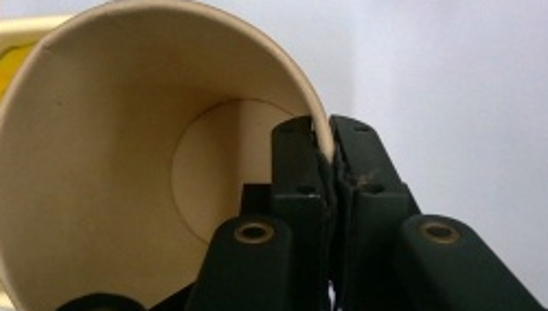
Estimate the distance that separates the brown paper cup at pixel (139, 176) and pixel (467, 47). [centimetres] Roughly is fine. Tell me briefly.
As the crow flies, the brown paper cup at pixel (139, 176) to pixel (467, 47) is 29cm.

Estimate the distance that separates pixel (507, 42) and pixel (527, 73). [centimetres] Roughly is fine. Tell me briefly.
As the crow flies, pixel (507, 42) to pixel (527, 73) is 3cm.

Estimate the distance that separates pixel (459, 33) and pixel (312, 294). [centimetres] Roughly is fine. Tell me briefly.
As the crow flies, pixel (459, 33) to pixel (312, 294) is 34cm.

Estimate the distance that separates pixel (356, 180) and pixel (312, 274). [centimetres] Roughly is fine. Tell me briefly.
As the crow flies, pixel (356, 180) to pixel (312, 274) is 2cm.

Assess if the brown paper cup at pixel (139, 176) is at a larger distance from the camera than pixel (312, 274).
Yep.

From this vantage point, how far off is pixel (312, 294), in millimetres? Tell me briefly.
The depth of pixel (312, 294) is 80mm.

